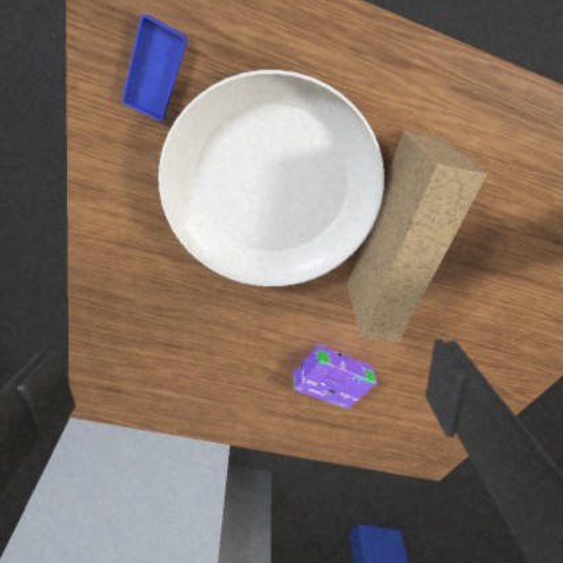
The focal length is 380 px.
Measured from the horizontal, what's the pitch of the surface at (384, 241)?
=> About 90 degrees
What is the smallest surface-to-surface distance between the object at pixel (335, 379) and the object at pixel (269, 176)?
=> About 13 cm
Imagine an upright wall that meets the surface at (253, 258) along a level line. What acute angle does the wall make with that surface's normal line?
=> About 27 degrees
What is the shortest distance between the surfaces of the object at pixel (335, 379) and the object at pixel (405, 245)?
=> About 11 cm
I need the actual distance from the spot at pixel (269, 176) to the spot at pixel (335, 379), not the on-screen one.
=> About 29 cm
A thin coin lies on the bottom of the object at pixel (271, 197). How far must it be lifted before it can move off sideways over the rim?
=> About 3 cm
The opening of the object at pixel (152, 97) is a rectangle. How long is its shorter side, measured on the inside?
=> About 3 cm
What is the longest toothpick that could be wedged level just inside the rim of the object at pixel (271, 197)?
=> About 21 cm
